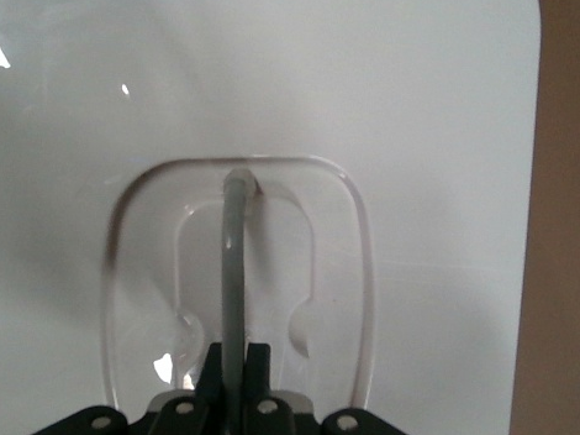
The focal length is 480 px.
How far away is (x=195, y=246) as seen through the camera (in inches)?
6.36

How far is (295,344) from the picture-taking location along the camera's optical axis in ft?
0.57

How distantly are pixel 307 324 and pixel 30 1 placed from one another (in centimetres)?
13.8

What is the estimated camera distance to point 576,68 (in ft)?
1.58

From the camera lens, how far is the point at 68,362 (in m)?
0.16

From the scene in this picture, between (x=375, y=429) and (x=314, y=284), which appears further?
(x=314, y=284)

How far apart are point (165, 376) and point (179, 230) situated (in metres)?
0.05

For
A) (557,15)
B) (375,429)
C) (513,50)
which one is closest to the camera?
(375,429)

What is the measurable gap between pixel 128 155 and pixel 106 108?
0.02 m

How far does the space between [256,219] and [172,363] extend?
5.8cm

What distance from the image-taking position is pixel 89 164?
0.15 m

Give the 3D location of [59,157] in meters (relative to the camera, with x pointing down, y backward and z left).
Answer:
(-0.019, -0.150, 0.074)

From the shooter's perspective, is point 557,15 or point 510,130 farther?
point 557,15

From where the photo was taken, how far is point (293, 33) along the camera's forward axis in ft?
0.52

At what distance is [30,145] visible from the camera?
147mm

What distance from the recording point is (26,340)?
157mm

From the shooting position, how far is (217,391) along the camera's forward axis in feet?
0.43

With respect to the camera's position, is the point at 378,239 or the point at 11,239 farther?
the point at 378,239

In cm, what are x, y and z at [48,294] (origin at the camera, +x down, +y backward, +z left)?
(2.6, -15.7, 8.1)

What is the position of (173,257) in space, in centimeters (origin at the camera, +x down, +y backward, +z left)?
(1.4, -16.2, 4.0)

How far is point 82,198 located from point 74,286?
3.0cm

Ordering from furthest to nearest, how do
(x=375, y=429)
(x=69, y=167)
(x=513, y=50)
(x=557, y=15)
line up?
1. (x=557, y=15)
2. (x=513, y=50)
3. (x=69, y=167)
4. (x=375, y=429)

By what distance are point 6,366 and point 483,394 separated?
0.18 metres
